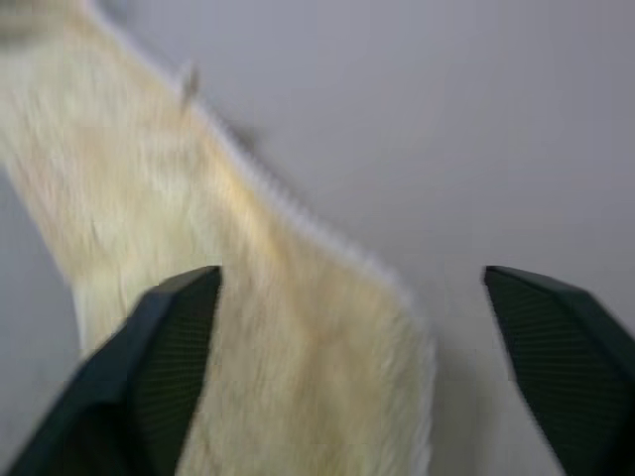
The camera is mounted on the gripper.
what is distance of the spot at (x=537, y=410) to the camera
Around 0.080 m.
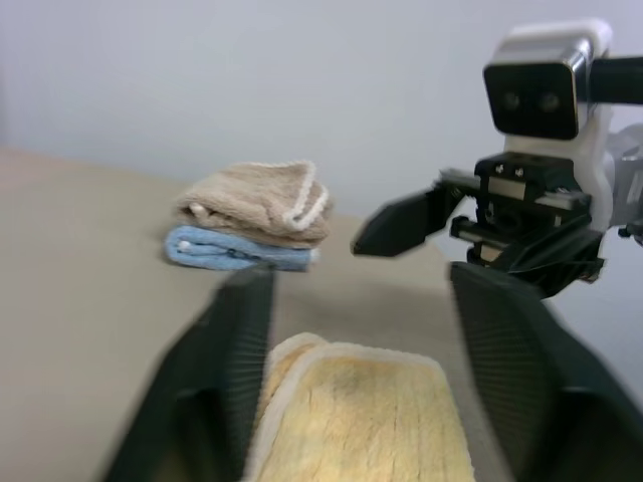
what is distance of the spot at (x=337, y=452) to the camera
Around 0.176 m.
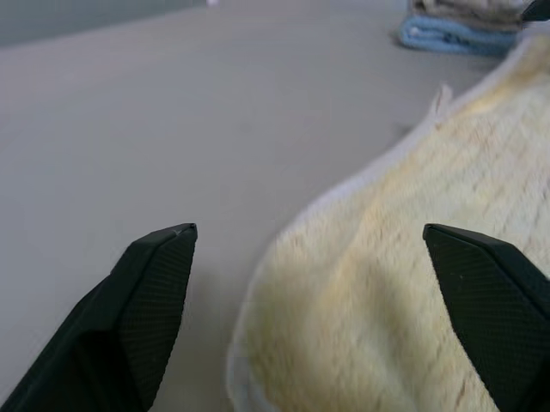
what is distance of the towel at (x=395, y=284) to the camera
Around 0.138 m.
